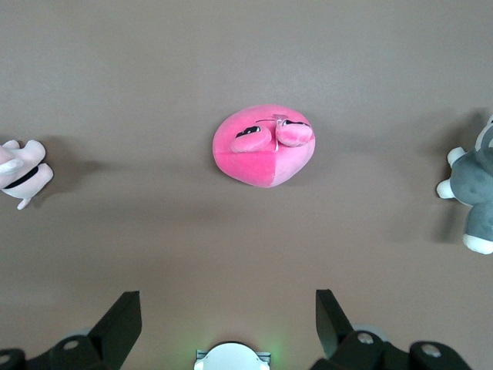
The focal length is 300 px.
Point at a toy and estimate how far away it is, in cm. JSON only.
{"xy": [264, 142], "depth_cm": 44.7}
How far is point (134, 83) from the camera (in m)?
0.604
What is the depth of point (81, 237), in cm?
68.1
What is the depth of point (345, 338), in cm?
10.9
